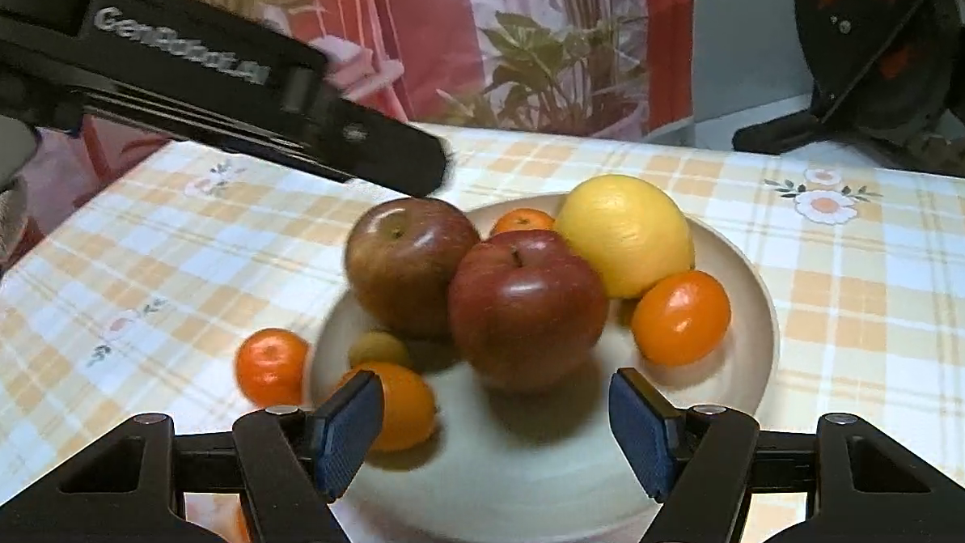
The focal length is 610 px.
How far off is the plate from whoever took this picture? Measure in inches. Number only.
8.5
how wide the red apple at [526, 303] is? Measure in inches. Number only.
2.3
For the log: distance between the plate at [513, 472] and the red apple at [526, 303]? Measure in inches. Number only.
2.6
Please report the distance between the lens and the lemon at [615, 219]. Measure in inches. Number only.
9.8
